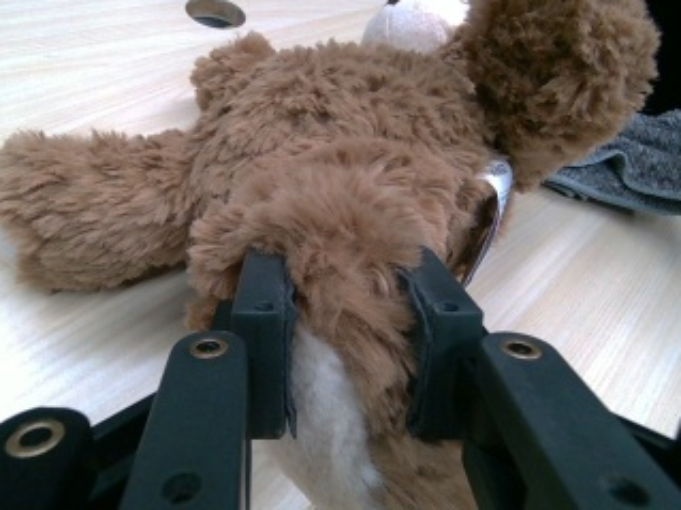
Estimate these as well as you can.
Input: The bear at pixel 346,158 and the surface at 541,301: which of them is farther from the lens?
Output: The surface at 541,301.
Input: From the camera's point of view, is the surface at 406,135 more than 0.2 metres away?
Output: No.
Input: does the camera sit more than 0.05 metres from the surface at 462,429
Output: Yes.
Input: Depth estimate for the surface at 304,133, please. A rough figure will do.
Output: Approx. 0.15 metres.
Input: Where along the depth axis is the surface at 545,193, counting from the camera? A rough figure will do.
Output: Approx. 0.36 metres.
